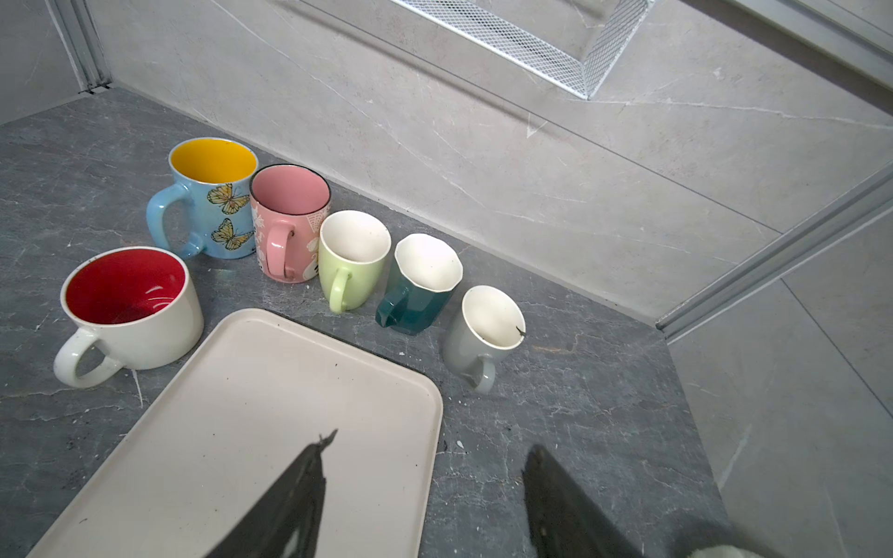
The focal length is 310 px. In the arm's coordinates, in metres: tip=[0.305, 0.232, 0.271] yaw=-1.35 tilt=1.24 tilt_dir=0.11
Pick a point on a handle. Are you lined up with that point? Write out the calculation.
Handle: pixel (69, 355)
Going straight down, the gripper lands at: (339, 546)
Error right in the picture ≈ -0.235 m
Error up in the picture ≈ 0.096 m
Picture right, in the arm's axes = (cos(yaw), sin(yaw)) = (cos(-1.35), sin(-1.35)) = (0.219, -0.976)
Picture up, in the arm's axes = (-sin(yaw), cos(yaw)) = (0.976, 0.219)
Move = error right · picture right + error up · picture up = -0.235 · (0.219, -0.976) + 0.096 · (0.976, 0.219) = (0.042, 0.250) m
New position = tip + move = (0.305, 0.232) + (0.042, 0.250) = (0.347, 0.482) m
Length of the move = √(0.042² + 0.250²) = 0.254 m
Lined up (within 0.02 m)? 0.254 ≥ 0.02, so no
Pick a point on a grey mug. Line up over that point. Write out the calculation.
Grey mug: pixel (479, 351)
Going straight down, the gripper lands at: (339, 546)
Error right in the picture ≈ 0.112 m
Error up in the picture ≈ 0.157 m
Picture right, in the arm's axes = (cos(yaw), sin(yaw)) = (cos(-1.35), sin(-1.35)) = (0.219, -0.976)
Picture up, in the arm's axes = (-sin(yaw), cos(yaw)) = (0.976, 0.219)
Move = error right · picture right + error up · picture up = 0.112 · (0.219, -0.976) + 0.157 · (0.976, 0.219) = (0.178, -0.075) m
New position = tip + move = (0.305, 0.232) + (0.178, -0.075) = (0.483, 0.157) m
Length of the move = √(0.178² + (-0.075)²) = 0.193 m
Lined up before moving (within 0.02 m)? 0.193 ≥ 0.02, so no
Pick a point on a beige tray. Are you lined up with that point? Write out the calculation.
Beige tray: pixel (271, 384)
Going straight down, the gripper lands at: (339, 546)
Error right in the picture ≈ -0.098 m
Error up in the picture ≈ 0.125 m
Picture right, in the arm's axes = (cos(yaw), sin(yaw)) = (cos(-1.35), sin(-1.35)) = (0.219, -0.976)
Picture up, in the arm's axes = (-sin(yaw), cos(yaw)) = (0.976, 0.219)
Move = error right · picture right + error up · picture up = -0.098 · (0.219, -0.976) + 0.125 · (0.976, 0.219) = (0.101, 0.123) m
New position = tip + move = (0.305, 0.232) + (0.101, 0.123) = (0.406, 0.355) m
Length of the move = √(0.101² + 0.123²) = 0.159 m
Lined up (within 0.02 m)? 0.159 ≥ 0.02, so no
